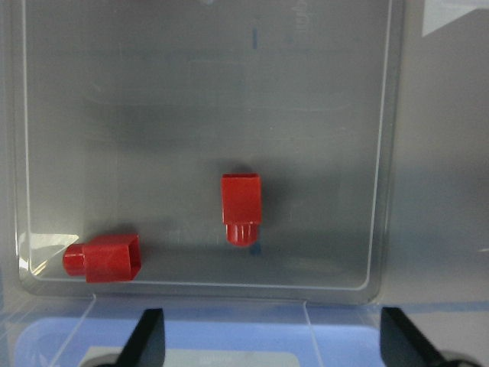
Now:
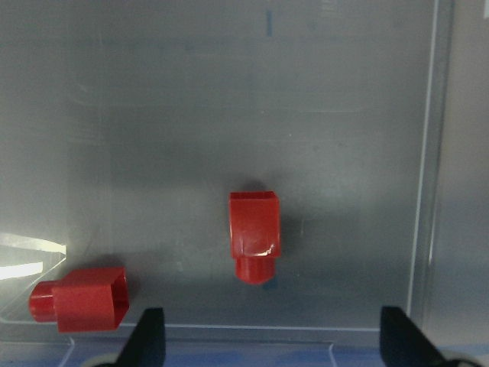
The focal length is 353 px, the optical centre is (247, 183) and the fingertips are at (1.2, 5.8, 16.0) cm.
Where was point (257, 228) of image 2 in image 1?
[244, 201]
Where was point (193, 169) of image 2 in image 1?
[192, 155]
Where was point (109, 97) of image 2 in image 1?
[121, 97]
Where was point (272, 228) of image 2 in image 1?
[255, 201]
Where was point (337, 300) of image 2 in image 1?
[311, 263]
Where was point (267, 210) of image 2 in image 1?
[251, 187]
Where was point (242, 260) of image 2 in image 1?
[232, 226]
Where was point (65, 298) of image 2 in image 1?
[92, 256]
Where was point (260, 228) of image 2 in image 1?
[246, 201]
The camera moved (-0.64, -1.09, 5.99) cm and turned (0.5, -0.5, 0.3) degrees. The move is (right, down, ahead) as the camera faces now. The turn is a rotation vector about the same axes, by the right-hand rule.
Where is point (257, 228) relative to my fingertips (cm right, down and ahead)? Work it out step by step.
In image 1: (244, 201)
Lens distortion: small
With the camera's turn undone = (244, 201) rotated by (-0.5, 0.5, -0.3) degrees = (247, 204)
Shift in y = 204 - 228 = -24 px
Pixels from centre = 204 - 183 = 21 px
Depth = (focal length * move down - pixels from centre * move ahead) / shift = (353 * (-1.09) - 21 * 5.99) / (-24) = (-384.77 - 125.79) / (-24) = -510.56 / (-24) = 21.3 cm
Right of the camera = (x - centre x) * depth / focal length = (257 - 247) * 21.3 / 353 = 0.6 cm
Down from the camera = (y - centre y) * depth / focal length = (228 - 183) * 21.3 / 353 = 2.7 cm
Offset = (right, down, depth) - fingertips = (0.6, 2.7, 21.3) - (1.2, 5.8, 16.0) = (-0.6, -3.1, 5.3) cm
Would the fingertips close on that exact spot? no
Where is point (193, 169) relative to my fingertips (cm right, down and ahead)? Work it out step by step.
In image 1: (192, 155)
Lens distortion: small, but the point shifts too little to triangulate reliably
Estimated depth ~ 24.8 cm
Right of the camera = (x - centre x) * depth / focal length = (193 - 247) * 24.8 / 353 = -3.8 cm
Down from the camera = (y - centre y) * depth / focal length = (169 - 183) * 24.8 / 353 = -1.0 cm
Offset = (right, down, depth) - fingertips = (-3.8, -1.0, 24.8) - (1.2, 5.8, 16.0) = (-5.0, -6.8, 8.8) cm
Would the fingertips close on that exact spot? no
